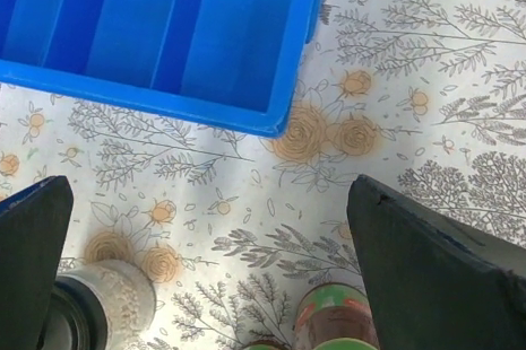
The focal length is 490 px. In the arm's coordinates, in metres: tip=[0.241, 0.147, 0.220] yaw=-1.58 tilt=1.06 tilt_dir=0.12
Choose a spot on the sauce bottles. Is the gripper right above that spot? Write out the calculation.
Sauce bottles: at (329, 337)
Going straight down, the gripper lands at: (275, 199)
Offset right in the picture ≈ 0.035 m
Offset up in the picture ≈ -0.065 m
Picture right, in the arm's axes = (cos(yaw), sin(yaw)) = (cos(-1.58), sin(-1.58)) = (-0.009, -1.000)
Picture up, in the arm's axes = (-sin(yaw), cos(yaw)) = (1.000, -0.009)
Move = offset right * picture right + offset up * picture up = 0.035 * (-0.009, -1.000) + (-0.065) * (1.000, -0.009) = (-0.065, -0.034) m
New position = tip + move = (0.241, 0.147) + (-0.065, -0.034) = (0.176, 0.113) m
Length of the move = sqrt((-0.065)^2 + (-0.034)^2) = 0.073 m
Lined up (within 0.02 m)? 0.073 >= 0.02, so no
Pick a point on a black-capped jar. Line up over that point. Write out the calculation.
Black-capped jar: at (92, 317)
Going straight down, the gripper lands at: (275, 199)
Offset right in the picture ≈ -0.092 m
Offset up in the picture ≈ -0.067 m
Picture right, in the arm's axes = (cos(yaw), sin(yaw)) = (cos(-1.58), sin(-1.58)) = (-0.009, -1.000)
Picture up, in the arm's axes = (-sin(yaw), cos(yaw)) = (1.000, -0.009)
Move = offset right * picture right + offset up * picture up = -0.092 * (-0.009, -1.000) + (-0.067) * (1.000, -0.009) = (-0.066, 0.093) m
New position = tip + move = (0.241, 0.147) + (-0.066, 0.093) = (0.175, 0.240) m
Length of the move = sqrt((-0.066)^2 + 0.093^2) = 0.114 m
Already lined up (within 0.02 m)? 0.114 >= 0.02, so no
